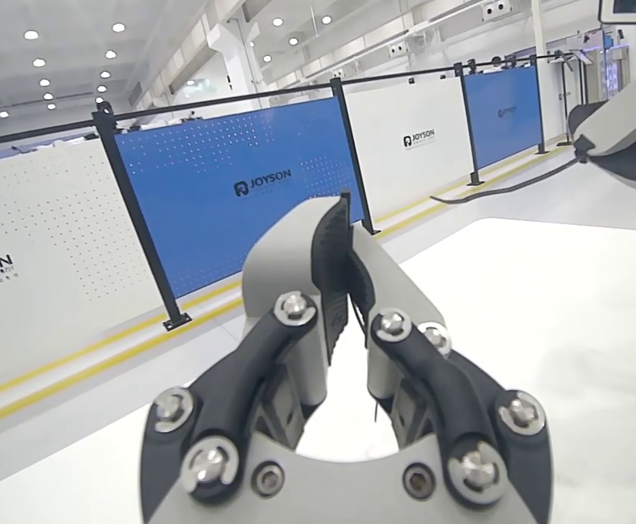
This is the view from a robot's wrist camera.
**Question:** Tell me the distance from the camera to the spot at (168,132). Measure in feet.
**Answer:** 6.6 ft

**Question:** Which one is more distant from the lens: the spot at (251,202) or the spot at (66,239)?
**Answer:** The spot at (251,202)

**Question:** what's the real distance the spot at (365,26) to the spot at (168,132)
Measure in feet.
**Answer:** 15.5 ft

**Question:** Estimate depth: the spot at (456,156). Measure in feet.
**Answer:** 10.4 ft

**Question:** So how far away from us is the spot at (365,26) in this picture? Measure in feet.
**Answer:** 17.4 ft

